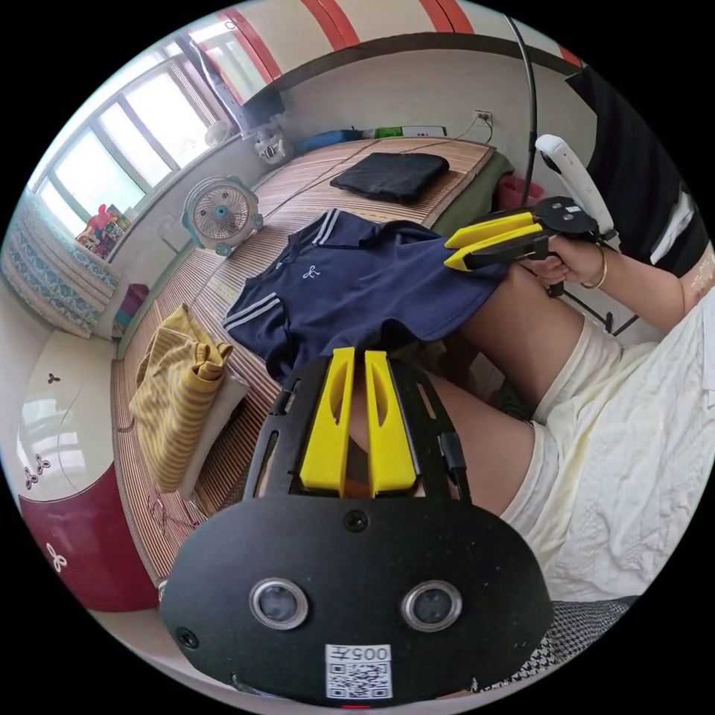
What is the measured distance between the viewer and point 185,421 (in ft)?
0.907

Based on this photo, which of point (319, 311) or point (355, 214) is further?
point (355, 214)

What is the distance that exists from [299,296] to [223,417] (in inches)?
13.22

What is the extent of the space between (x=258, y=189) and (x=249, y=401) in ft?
4.939

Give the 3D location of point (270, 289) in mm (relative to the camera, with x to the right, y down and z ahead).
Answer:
(-252, -204, 536)

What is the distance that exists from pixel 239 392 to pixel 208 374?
86 mm

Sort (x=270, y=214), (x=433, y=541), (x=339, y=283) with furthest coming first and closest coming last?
1. (x=270, y=214)
2. (x=339, y=283)
3. (x=433, y=541)

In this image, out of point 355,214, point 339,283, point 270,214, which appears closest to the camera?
point 339,283

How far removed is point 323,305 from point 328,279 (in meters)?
0.082

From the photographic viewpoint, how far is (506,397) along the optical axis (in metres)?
0.418

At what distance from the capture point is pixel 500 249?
0.198 m

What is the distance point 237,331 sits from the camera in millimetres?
481

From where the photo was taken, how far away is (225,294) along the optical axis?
60.2 cm

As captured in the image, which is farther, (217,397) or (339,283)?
(339,283)

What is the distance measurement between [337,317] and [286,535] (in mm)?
417

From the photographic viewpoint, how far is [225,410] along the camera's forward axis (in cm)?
36.1

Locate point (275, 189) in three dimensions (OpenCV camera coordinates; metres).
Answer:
(-0.499, -1.015, 0.923)

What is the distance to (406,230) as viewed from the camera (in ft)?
1.517

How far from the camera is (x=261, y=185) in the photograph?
3.603 ft

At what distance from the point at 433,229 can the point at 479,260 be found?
342mm

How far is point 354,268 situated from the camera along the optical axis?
48.7 centimetres

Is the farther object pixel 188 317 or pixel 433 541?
pixel 188 317

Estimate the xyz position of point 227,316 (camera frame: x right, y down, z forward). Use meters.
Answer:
(-0.377, -0.131, 0.516)
